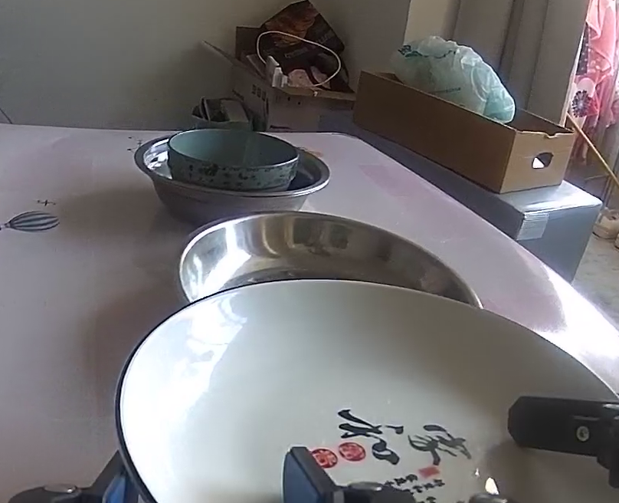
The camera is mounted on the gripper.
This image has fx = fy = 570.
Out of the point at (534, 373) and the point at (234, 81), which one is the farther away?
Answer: The point at (234, 81).
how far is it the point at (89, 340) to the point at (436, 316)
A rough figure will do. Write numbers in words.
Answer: Twenty centimetres.
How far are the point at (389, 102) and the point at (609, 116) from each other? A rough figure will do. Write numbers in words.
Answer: One hundred eighty-two centimetres.
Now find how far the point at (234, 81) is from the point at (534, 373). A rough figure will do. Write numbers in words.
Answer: One hundred eighty-seven centimetres.
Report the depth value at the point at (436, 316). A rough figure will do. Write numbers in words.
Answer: Twenty-three centimetres.
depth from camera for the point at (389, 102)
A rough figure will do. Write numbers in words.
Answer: One hundred twelve centimetres.
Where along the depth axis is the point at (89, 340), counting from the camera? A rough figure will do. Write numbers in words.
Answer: Thirty-one centimetres.
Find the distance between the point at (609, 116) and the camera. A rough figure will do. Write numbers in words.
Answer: Two hundred thirty-eight centimetres.
